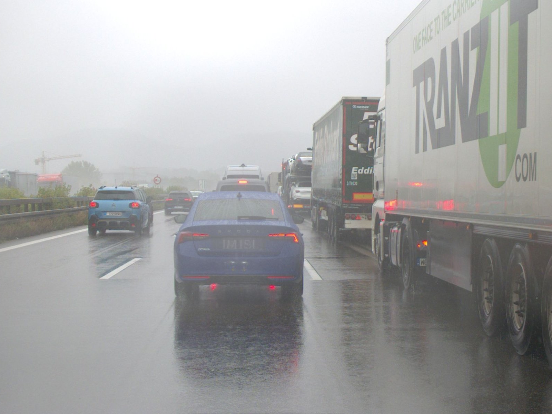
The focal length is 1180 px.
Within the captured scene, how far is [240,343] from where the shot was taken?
14848 millimetres

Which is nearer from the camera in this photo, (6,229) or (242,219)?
(242,219)

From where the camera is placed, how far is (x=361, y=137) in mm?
31100

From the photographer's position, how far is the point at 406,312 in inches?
1219

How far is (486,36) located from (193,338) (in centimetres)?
549

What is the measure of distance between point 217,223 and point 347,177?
16273 millimetres

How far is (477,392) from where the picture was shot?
623 centimetres

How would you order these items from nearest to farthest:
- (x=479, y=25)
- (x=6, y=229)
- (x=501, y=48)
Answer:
(x=501, y=48) → (x=479, y=25) → (x=6, y=229)

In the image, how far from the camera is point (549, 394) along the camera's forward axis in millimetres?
6208

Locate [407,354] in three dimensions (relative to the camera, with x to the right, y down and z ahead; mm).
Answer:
(3449, 3824, 30960)

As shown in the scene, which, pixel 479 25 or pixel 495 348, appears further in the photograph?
pixel 479 25

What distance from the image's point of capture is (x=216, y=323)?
589 inches

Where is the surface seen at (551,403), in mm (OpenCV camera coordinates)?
(1420, 1005, 6123)

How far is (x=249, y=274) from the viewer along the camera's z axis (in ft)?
48.8

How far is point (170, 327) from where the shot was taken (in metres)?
14.8

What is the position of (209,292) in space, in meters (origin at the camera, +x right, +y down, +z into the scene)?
(-0.84, 1.07, 14.96)

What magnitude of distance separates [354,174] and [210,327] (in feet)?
54.8

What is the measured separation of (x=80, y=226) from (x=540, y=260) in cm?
3997

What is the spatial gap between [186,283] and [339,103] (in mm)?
16849

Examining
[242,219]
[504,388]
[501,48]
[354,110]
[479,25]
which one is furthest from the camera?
[354,110]

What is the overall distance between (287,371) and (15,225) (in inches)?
864

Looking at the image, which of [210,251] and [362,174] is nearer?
[210,251]

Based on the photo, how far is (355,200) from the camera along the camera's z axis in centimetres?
3117
